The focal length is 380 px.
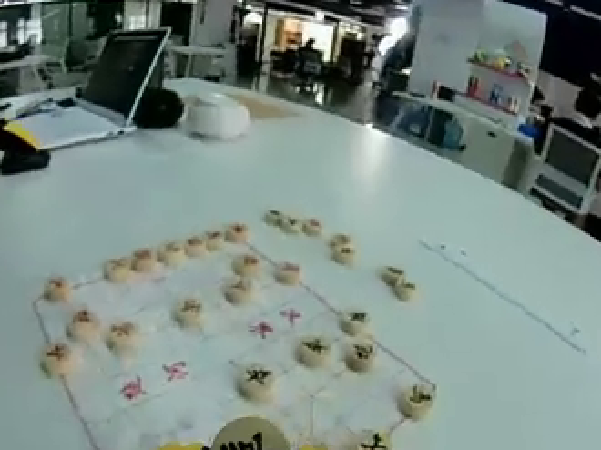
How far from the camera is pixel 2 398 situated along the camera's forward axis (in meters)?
0.193

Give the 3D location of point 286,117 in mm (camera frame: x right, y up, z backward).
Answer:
(-36, 329, -1146)

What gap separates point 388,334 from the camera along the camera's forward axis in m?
0.347

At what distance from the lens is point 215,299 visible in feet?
1.138

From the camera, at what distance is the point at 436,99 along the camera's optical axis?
3724 millimetres

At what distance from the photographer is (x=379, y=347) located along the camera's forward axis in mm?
330

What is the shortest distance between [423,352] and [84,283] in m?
0.331

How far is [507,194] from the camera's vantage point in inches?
35.80

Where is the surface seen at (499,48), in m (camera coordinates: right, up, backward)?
(2.169, 1.922, -3.412)

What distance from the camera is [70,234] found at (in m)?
0.396

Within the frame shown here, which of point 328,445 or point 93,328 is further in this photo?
point 93,328

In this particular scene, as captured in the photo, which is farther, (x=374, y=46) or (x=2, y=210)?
(x=374, y=46)

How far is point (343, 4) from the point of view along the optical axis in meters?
5.713

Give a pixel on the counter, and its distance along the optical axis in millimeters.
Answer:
(532, 432), 258 millimeters

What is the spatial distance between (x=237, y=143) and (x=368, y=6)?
19.561 ft

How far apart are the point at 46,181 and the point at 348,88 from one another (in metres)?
5.785

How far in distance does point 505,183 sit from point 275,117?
8.546 feet

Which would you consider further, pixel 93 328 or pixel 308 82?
pixel 308 82

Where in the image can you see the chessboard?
(135,410)
